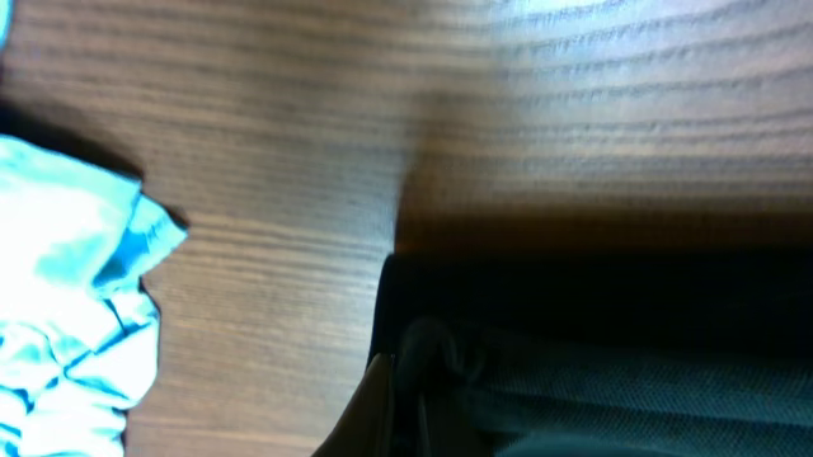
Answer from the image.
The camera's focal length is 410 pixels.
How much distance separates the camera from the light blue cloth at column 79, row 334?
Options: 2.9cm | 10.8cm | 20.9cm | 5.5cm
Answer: 20.9cm
